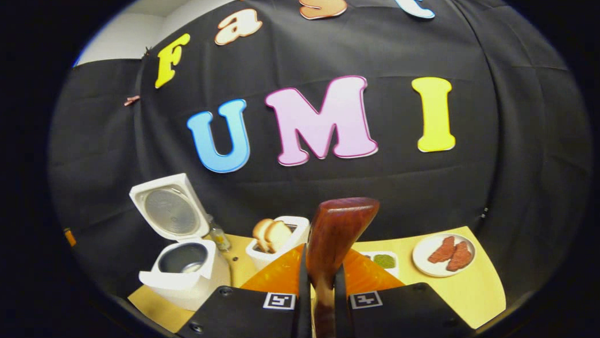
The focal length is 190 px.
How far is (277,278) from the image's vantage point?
0.089 m

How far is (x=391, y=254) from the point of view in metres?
0.461

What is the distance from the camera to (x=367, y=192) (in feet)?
2.110

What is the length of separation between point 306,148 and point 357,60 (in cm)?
40.7

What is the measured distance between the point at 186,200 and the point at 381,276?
54.0cm

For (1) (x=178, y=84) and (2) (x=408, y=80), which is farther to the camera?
(1) (x=178, y=84)

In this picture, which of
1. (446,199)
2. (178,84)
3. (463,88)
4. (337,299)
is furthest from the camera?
(178,84)

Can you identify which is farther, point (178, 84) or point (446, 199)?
point (178, 84)

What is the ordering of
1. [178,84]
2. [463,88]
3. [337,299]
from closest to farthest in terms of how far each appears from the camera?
[337,299] → [463,88] → [178,84]

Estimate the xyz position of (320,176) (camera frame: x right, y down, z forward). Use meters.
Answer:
(0.075, 0.033, 0.676)

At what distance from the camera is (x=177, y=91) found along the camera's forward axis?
70.1 centimetres

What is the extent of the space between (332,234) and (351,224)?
0.010 m

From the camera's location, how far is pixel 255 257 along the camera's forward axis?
0.424m

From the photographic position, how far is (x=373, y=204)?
7.9 centimetres

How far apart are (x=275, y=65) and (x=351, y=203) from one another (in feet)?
2.293

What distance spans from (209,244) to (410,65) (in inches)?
37.56

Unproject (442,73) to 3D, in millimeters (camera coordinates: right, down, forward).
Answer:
(507, -390, 432)

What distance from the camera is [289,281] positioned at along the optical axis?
8.6cm

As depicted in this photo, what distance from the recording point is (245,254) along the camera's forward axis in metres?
0.648

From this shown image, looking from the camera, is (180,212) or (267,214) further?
(267,214)

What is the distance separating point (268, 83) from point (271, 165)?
1.181ft

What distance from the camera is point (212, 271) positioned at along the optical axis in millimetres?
379

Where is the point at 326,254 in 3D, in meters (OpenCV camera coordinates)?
(0.013, 0.049, 0.084)
